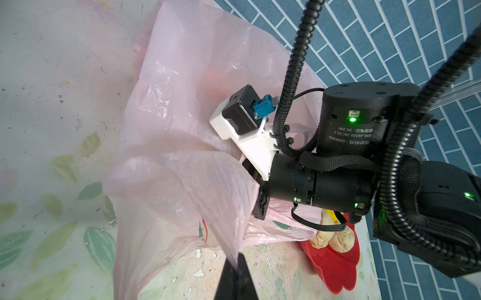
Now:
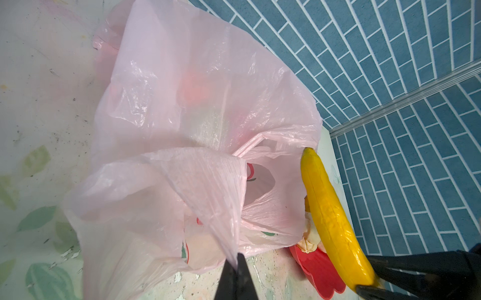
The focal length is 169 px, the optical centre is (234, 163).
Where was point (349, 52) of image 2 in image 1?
[374, 51]
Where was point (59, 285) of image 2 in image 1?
[106, 247]
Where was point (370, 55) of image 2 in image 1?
[397, 54]
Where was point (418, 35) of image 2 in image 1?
[452, 33]
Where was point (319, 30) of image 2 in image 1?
[343, 28]
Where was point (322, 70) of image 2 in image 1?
[344, 69]
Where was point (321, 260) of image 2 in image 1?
[331, 257]
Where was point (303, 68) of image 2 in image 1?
[324, 67]
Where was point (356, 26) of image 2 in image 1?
[383, 24]
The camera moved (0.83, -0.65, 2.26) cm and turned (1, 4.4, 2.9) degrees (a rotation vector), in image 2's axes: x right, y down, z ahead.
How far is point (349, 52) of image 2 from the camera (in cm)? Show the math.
Match in image 1: (374, 51)
Lens distortion: small, but non-square pixels can throw off triangulation
Depth: about 56.4 cm
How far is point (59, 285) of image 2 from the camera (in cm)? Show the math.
Match in image 1: (106, 247)
Lens distortion: small, but non-square pixels can throw off triangulation
Depth: about 15.4 cm
